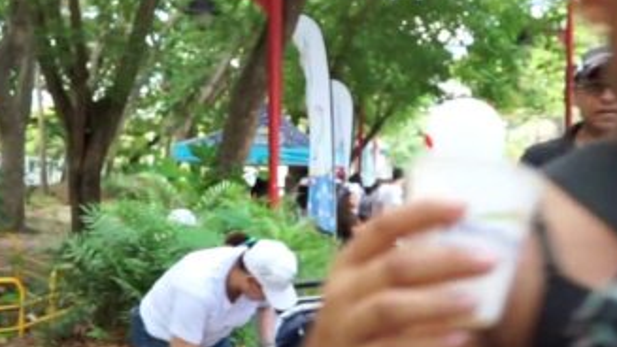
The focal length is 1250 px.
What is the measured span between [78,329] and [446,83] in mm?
20574

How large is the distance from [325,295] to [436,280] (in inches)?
5.3

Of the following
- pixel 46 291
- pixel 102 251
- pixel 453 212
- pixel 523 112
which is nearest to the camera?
pixel 453 212

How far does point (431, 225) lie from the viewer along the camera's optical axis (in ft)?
3.57

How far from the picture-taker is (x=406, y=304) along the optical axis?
1.08 m

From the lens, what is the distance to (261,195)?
1714 centimetres

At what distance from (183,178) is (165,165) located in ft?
3.97

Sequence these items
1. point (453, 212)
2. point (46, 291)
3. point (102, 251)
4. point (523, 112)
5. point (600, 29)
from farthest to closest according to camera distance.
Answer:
1. point (523, 112)
2. point (46, 291)
3. point (102, 251)
4. point (600, 29)
5. point (453, 212)

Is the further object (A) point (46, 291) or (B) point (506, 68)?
(B) point (506, 68)

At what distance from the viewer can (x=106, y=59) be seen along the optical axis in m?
19.2

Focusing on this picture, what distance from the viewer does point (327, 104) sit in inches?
635

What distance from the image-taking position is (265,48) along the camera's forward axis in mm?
16173

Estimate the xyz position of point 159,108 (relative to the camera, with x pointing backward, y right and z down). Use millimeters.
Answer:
(-38143, -4465, -1948)

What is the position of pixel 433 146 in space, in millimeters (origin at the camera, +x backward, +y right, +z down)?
(-1151, 115, -25)

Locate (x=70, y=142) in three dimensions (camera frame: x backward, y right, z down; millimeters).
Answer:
(-18190, -3387, -439)

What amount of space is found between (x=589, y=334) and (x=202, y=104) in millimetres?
30565

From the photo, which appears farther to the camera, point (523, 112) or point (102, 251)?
point (523, 112)

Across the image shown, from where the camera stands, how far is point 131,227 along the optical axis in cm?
1173

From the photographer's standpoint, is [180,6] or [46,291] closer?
[46,291]

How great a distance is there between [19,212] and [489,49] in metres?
11.9

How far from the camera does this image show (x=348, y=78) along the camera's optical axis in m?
31.1

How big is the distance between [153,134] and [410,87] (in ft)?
35.1

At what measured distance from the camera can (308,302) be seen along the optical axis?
19.4 ft
